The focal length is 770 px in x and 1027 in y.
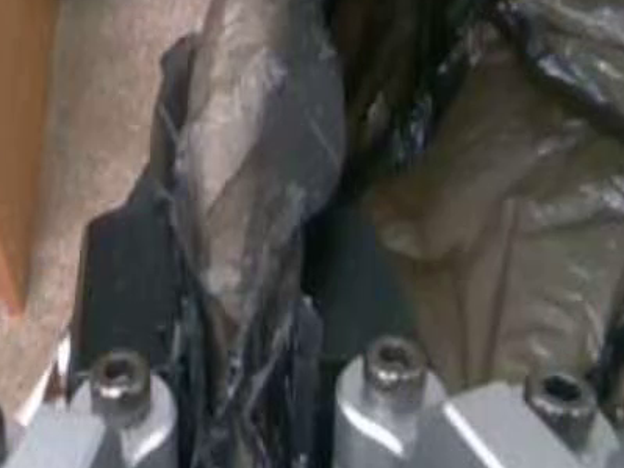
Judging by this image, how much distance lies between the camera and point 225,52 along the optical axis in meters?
0.132

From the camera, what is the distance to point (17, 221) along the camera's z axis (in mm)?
577

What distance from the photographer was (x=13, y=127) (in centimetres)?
56.4

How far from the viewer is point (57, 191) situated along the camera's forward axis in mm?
652

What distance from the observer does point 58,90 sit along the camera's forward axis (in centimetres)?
71.2

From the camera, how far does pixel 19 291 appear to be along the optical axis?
1.909ft

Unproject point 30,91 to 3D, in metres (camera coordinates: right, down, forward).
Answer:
(-0.240, -0.091, 0.629)

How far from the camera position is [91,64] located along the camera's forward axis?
73.6 cm

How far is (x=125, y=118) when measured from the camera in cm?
70.1

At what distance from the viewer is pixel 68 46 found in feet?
2.447
